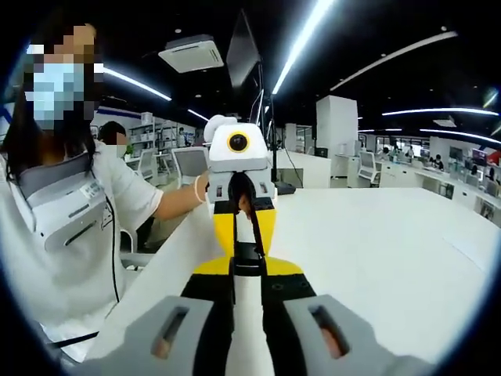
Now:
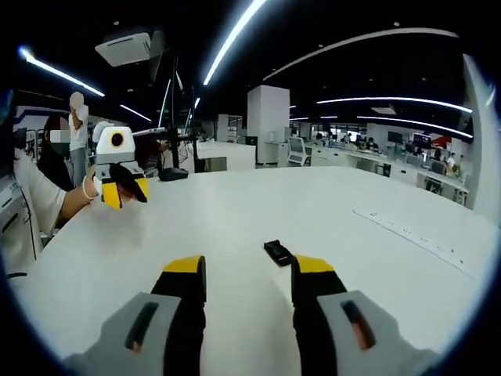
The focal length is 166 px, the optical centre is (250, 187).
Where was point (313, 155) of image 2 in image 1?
[382, 171]
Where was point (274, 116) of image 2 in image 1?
[343, 128]
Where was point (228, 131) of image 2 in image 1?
[296, 140]
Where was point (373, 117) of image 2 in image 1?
[435, 130]
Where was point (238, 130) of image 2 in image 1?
[306, 140]
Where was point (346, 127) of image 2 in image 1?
[410, 140]
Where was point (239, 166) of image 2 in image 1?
[315, 179]
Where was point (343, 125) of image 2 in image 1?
[407, 138]
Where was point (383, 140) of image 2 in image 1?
[444, 156]
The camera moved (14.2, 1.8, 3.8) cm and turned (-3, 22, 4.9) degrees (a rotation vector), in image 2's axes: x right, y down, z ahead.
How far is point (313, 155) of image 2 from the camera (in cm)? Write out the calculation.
In image 1: (382, 171)
Lens distortion: too large to triangulate
Estimated depth ~ 301.6 cm
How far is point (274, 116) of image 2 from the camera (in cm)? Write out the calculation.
In image 1: (343, 128)
Lens distortion: too large to triangulate
Estimated depth ~ 503.6 cm
